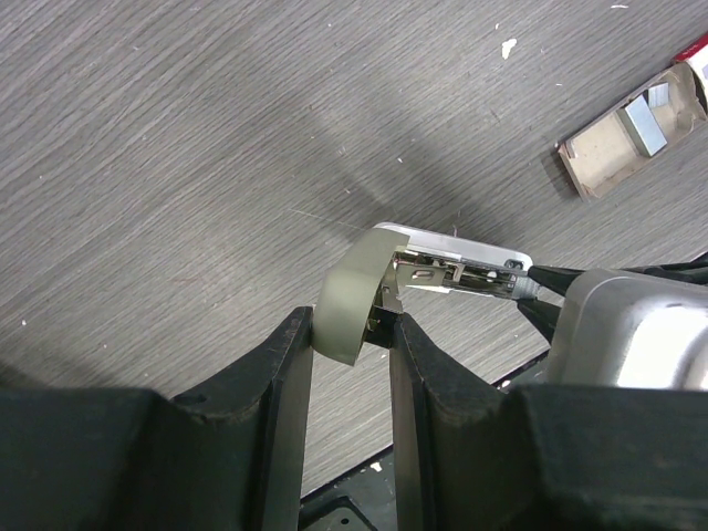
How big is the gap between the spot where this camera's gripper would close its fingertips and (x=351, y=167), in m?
0.12

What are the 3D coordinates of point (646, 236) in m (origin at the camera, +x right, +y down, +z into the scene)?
(0.194, -0.021, 0.286)

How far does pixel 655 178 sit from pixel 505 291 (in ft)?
0.46

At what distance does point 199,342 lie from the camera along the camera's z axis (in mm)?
270

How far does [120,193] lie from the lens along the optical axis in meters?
0.23

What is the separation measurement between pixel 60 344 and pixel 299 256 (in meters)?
0.15

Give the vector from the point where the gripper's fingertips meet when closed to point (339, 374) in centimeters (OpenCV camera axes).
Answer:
(-0.8, 5.5, 14.2)

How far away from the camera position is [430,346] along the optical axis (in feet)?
0.35

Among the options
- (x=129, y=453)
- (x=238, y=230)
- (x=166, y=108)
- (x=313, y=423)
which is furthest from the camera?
(x=313, y=423)

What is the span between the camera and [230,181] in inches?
9.43

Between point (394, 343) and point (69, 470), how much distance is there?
0.08 metres

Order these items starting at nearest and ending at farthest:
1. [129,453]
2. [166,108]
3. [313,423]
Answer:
[129,453], [166,108], [313,423]

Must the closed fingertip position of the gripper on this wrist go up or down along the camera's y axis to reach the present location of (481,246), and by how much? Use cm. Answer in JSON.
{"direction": "up", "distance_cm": 2.8}

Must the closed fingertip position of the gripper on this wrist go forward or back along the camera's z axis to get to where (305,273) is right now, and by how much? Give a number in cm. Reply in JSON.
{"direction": "forward", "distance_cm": 11.4}

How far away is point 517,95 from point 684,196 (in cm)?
13.7

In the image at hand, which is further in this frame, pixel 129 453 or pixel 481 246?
pixel 481 246

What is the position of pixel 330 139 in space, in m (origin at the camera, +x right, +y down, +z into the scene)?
(-0.013, -0.070, 0.239)

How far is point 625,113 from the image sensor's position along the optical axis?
0.814 feet

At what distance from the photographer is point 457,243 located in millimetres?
227

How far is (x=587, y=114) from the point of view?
0.25m

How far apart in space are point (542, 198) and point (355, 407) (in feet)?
0.61

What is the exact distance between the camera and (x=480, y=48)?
23.2 centimetres

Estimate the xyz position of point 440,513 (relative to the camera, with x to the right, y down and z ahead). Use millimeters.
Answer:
(13, 37, 65)

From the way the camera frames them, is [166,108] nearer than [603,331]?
No

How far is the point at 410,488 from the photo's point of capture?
77mm

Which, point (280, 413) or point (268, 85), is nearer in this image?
point (280, 413)

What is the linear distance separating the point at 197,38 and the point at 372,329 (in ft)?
0.58
